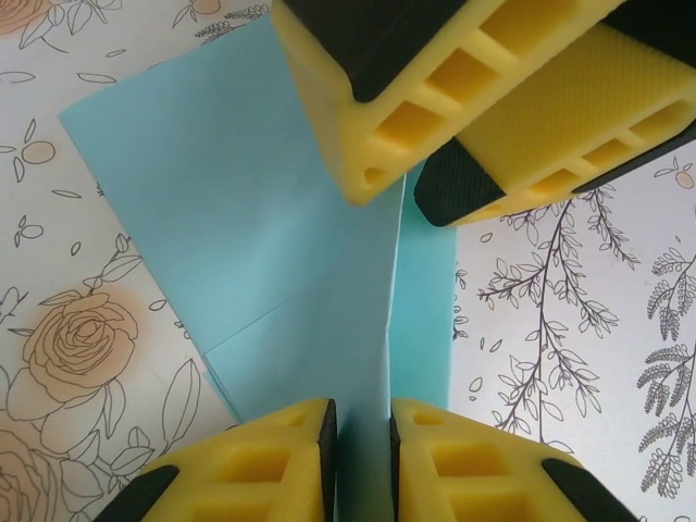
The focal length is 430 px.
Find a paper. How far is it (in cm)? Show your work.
Pixel: (274, 271)
Endpoints: (191, 336), (400, 211)
Size in pixels = √((400 − 191)² + (336 − 211)²) = 244 px
True size ≈ 7.3 cm
Distance from the camera = focal length × true size / size in pixels = 430 × 7.3 / 244 = 12.9 cm
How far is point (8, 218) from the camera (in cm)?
12.1
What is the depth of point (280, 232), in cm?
13.1
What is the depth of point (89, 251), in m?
0.121
